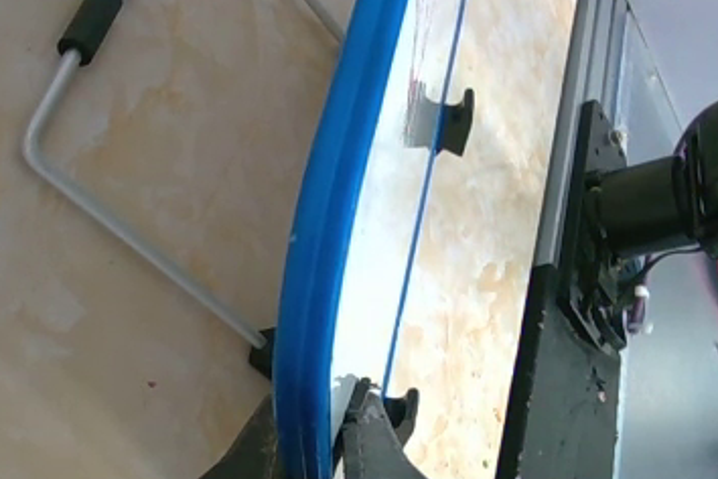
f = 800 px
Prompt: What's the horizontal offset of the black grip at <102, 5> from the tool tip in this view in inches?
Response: left 2.6

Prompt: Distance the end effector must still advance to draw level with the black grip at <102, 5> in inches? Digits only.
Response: 5.6

